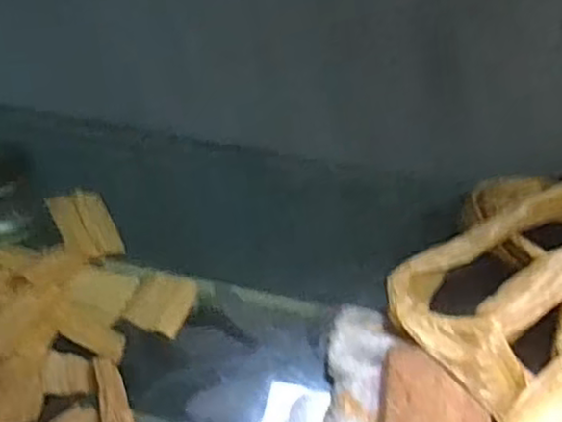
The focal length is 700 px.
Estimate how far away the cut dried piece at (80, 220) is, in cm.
51.4
